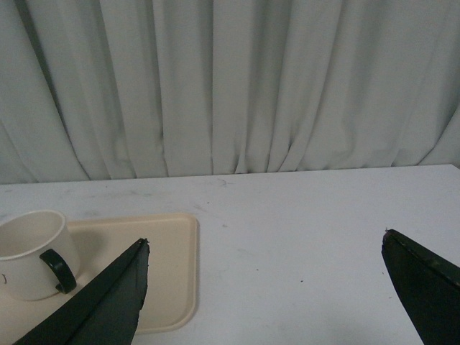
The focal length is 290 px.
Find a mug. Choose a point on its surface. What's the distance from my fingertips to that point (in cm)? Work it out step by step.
Where the fingertips would meet: pixel (252, 240), depth ≈ 10.0 cm
Mug: pixel (32, 252), depth ≈ 33.7 cm
Forward = object depth − fingertip depth = 33.7 − 10.0 = 23.7 cm
Right of the fingertips ≈ -24.3 cm
Down from the fingertips ≈ 6.9 cm
Straight-line distance = √(forward² + right² + down²) = √(23.7² + (-24.3)² + 6.9²) = 34.6 cm
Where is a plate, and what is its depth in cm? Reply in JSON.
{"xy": [168, 266], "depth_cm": 42.5}
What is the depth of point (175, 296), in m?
0.382
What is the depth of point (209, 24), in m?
0.468
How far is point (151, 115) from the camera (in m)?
0.539
